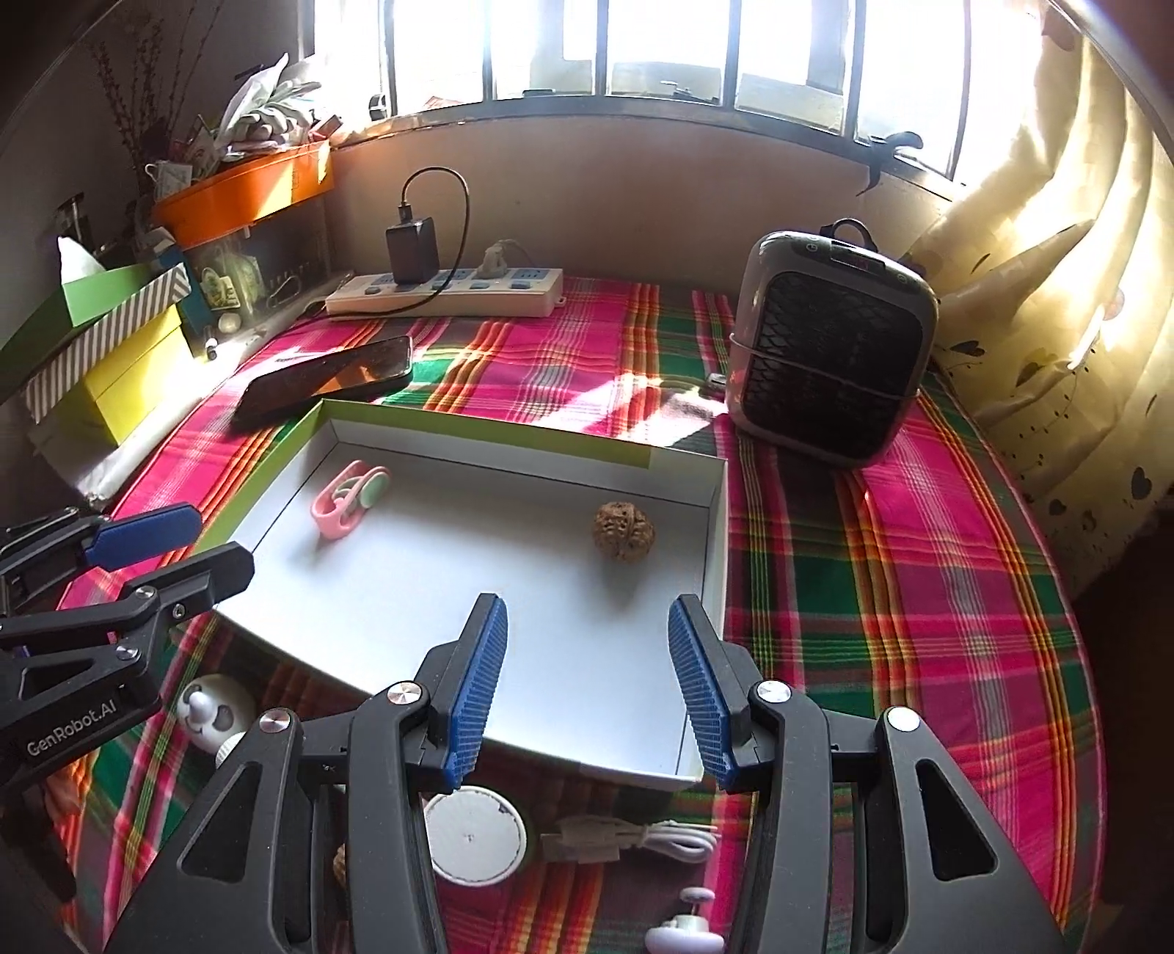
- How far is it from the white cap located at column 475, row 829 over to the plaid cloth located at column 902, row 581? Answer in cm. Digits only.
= 23.5
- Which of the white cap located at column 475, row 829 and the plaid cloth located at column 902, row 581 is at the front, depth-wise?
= white cap
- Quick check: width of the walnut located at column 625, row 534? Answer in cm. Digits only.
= 2.8
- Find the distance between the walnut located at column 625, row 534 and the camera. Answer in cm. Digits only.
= 19.4
